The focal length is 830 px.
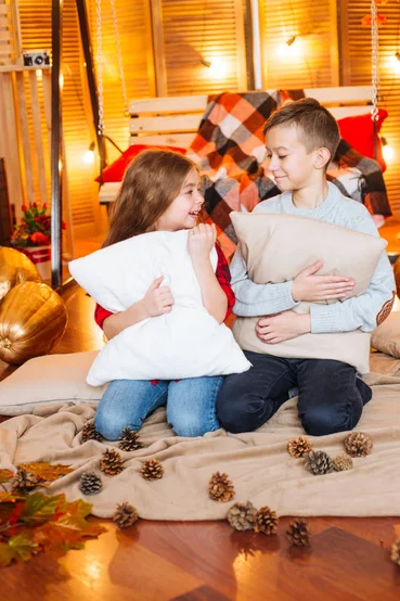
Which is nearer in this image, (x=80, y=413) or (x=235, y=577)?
(x=235, y=577)

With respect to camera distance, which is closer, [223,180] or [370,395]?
[370,395]

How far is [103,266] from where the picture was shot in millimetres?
1924

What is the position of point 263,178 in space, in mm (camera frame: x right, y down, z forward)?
(290, -553, 3760)

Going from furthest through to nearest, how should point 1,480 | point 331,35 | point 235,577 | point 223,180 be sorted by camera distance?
1. point 331,35
2. point 223,180
3. point 1,480
4. point 235,577

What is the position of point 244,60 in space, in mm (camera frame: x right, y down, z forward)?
(267, -1443, 4979)

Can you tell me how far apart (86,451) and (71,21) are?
3828 mm

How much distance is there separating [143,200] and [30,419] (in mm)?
611

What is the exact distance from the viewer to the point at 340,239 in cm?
188

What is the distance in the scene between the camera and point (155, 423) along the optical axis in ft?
6.60

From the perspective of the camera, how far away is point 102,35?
16.7 feet

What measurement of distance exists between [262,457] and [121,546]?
1.36 ft

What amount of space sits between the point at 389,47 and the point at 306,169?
3384 millimetres

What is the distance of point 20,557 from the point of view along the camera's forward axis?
140 cm

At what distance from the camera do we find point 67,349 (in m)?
2.83

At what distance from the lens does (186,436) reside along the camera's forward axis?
188 cm

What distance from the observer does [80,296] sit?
148 inches

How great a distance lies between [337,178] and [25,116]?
5.36 ft

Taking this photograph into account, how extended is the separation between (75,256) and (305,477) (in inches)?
127

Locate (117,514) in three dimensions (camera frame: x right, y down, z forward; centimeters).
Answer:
(-15, 39, 151)

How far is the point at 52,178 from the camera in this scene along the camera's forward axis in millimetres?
3903

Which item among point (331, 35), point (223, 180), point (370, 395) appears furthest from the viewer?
point (331, 35)

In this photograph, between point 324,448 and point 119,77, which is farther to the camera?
point 119,77
